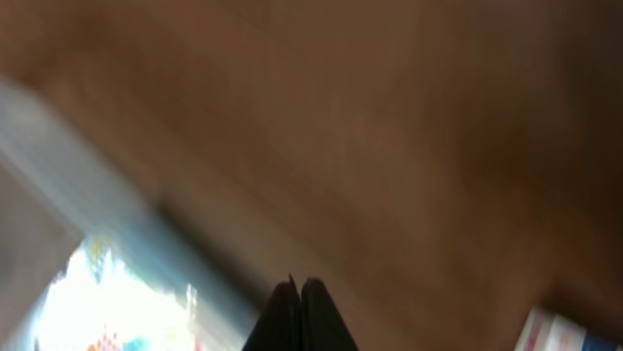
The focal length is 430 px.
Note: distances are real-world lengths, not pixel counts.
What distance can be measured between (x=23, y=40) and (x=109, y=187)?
0.115 meters

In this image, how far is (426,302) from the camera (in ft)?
0.750

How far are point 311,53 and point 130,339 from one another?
179mm

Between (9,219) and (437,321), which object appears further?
(9,219)

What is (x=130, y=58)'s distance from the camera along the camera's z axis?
0.257m

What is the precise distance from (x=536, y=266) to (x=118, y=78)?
0.259 m

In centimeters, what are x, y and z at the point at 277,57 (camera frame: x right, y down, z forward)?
(-2.0, -6.9, 25.0)

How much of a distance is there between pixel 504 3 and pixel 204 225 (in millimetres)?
212

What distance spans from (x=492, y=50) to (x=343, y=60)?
0.084m

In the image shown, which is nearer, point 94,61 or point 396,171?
point 396,171

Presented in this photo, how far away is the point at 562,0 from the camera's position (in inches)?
9.44

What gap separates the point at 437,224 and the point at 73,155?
0.704ft

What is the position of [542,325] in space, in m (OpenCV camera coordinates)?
(0.111, 0.072, 0.212)

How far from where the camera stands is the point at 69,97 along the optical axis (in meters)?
0.257

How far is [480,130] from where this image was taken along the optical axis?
0.236 meters

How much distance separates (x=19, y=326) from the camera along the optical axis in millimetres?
244

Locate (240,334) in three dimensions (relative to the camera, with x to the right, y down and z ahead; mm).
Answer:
(-35, 76, 209)

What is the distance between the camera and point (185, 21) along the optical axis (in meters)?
0.257

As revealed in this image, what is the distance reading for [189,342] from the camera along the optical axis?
8.16 inches

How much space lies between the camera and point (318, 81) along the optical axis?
246mm
